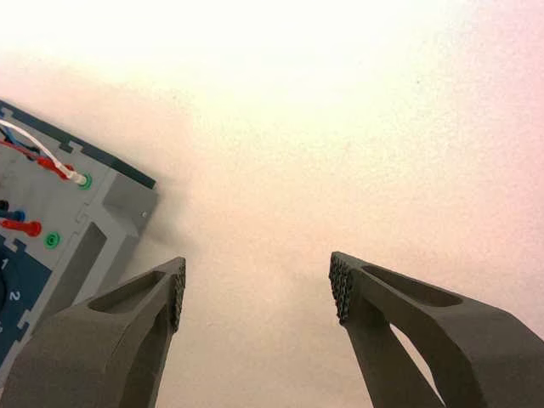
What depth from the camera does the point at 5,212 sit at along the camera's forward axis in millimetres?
286

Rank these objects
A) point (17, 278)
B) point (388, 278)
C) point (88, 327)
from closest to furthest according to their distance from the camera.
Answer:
point (88, 327)
point (388, 278)
point (17, 278)

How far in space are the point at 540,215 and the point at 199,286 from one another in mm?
297

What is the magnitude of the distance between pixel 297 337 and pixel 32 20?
1.803 feet

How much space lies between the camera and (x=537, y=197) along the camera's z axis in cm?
31.5

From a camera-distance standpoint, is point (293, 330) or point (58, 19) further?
point (58, 19)

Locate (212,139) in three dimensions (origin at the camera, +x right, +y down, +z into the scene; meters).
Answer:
(-0.065, -0.069, 0.383)

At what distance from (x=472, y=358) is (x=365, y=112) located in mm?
312

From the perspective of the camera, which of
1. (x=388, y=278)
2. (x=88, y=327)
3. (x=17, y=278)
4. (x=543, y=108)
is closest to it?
(x=88, y=327)

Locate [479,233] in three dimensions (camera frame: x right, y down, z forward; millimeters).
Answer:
(171, 24, 316)

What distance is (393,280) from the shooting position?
11.2cm

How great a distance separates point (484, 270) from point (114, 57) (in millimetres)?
458

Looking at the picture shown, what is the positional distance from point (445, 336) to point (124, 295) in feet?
0.258

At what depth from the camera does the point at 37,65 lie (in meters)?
0.459

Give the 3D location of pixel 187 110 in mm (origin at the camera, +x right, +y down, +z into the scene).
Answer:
(-95, -105, 397)

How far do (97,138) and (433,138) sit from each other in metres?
0.361

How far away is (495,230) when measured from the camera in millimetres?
314

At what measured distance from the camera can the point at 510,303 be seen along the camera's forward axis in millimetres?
300

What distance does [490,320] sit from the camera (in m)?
0.086

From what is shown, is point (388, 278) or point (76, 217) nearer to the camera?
point (388, 278)

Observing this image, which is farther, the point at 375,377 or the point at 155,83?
the point at 155,83

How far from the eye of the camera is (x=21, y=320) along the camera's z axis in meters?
0.278

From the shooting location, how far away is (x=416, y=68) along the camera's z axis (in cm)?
36.0
